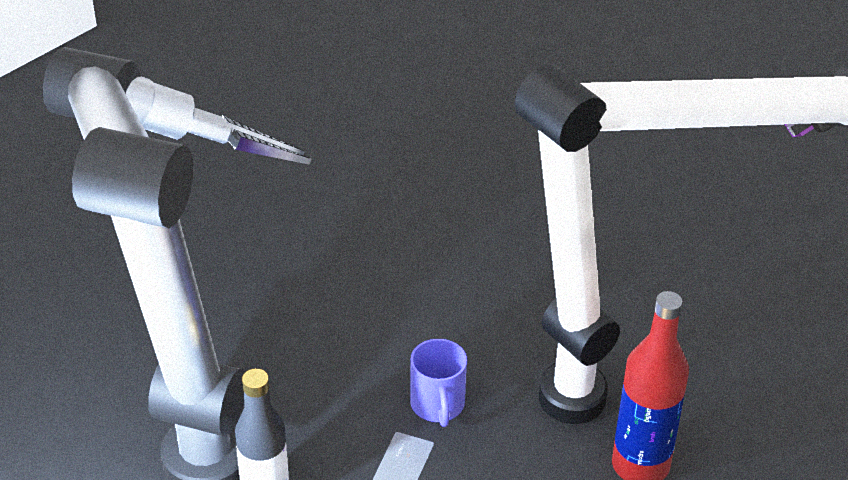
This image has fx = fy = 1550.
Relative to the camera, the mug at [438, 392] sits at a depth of 2.0 m.
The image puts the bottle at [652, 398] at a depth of 1.9 m.
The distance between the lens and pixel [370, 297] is 2.2 m.
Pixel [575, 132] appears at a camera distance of 1.7 m.
